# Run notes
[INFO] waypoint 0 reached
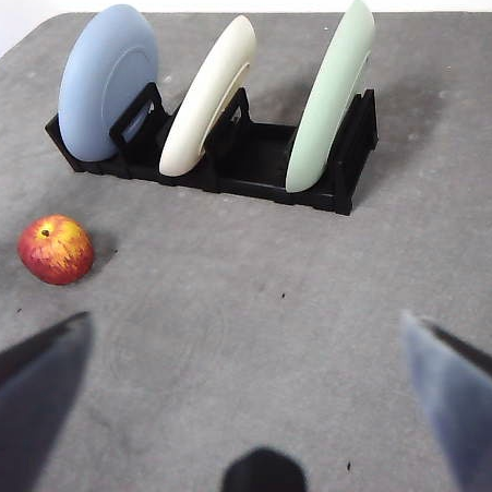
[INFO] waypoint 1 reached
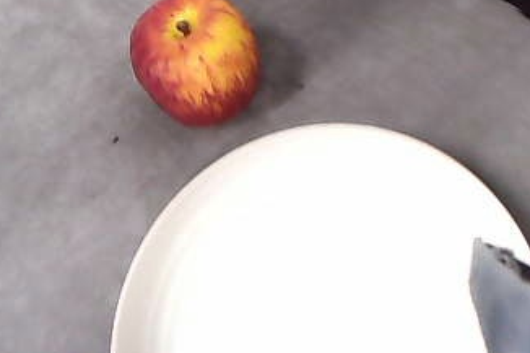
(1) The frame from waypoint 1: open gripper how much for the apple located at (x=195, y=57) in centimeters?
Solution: 8 centimetres
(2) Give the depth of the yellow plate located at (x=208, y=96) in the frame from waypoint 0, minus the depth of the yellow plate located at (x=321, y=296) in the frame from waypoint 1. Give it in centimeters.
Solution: 11 centimetres
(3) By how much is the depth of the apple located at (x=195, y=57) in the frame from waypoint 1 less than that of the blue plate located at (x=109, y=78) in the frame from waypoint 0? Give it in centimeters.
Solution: 16 centimetres
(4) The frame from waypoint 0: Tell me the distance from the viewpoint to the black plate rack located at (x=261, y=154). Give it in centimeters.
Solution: 61 centimetres
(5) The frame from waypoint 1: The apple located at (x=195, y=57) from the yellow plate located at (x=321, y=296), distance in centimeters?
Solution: 14 centimetres
